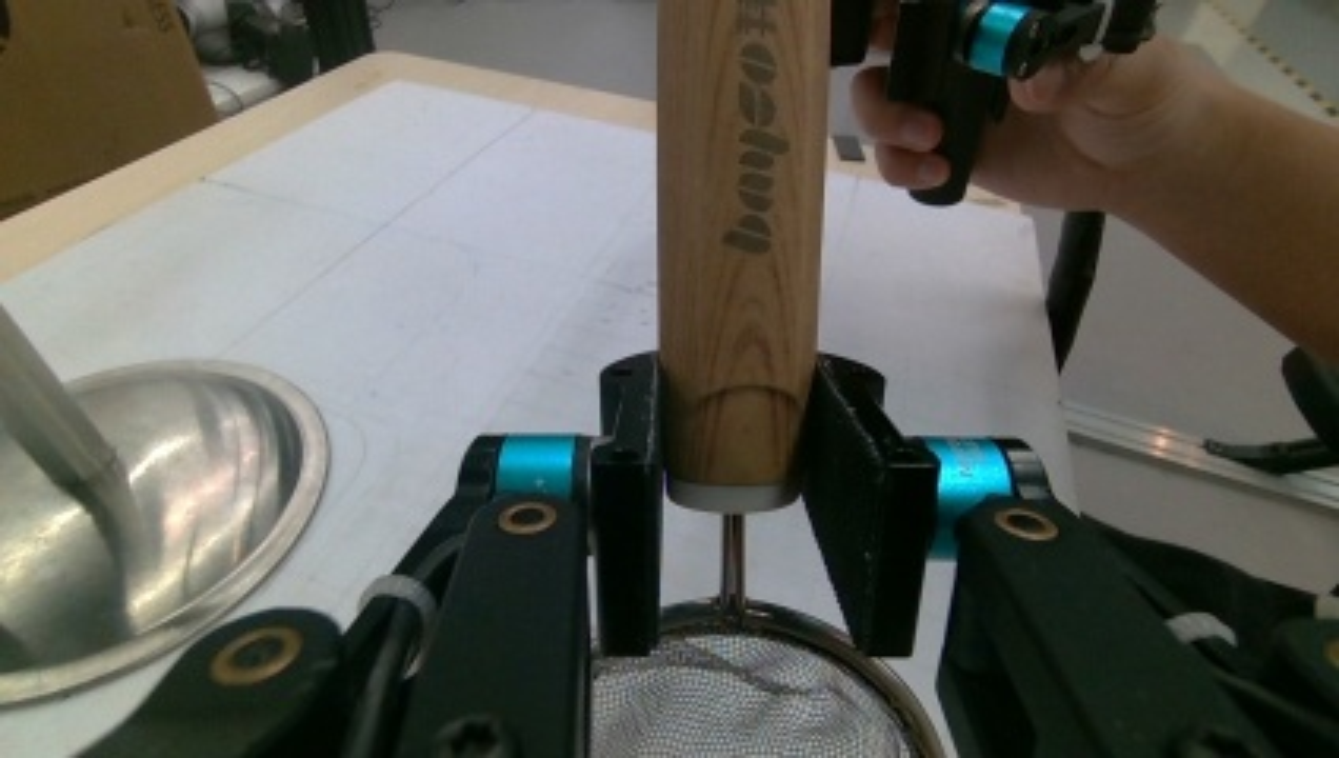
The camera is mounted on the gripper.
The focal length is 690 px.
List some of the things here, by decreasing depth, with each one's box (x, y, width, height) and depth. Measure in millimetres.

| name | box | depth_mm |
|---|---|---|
| cardboard box | [0, 0, 215, 218] | 1470 |
| round metal lid | [0, 363, 328, 341] | 259 |

